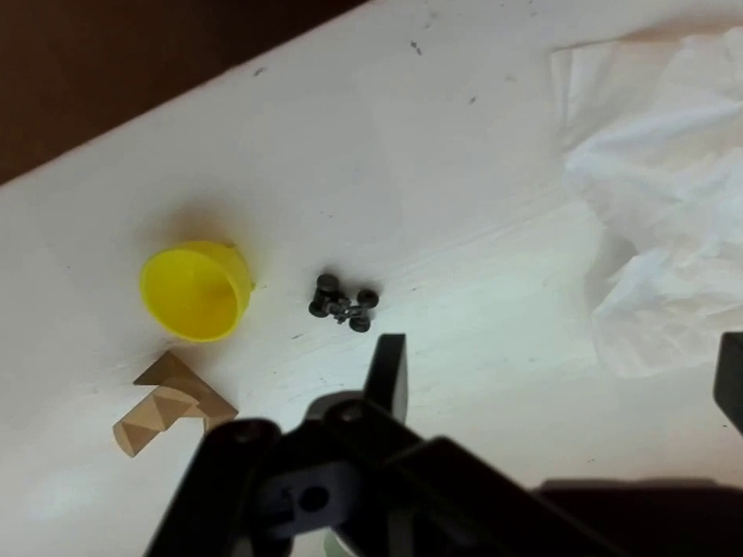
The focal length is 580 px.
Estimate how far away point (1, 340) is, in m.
0.408
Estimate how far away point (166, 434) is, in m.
0.430
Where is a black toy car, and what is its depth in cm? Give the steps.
Pixel: (343, 304)
Edges: (315, 291), (372, 313)
Size in the image = sqrt((372 - 315)**2 + (313 - 291)**2) = 61 px
Real size ~ 3.8 cm
Distance from the camera = focal length * real size / size in the image = 580 * 3.8 / 61 = 36.1 cm
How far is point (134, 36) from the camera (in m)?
1.182
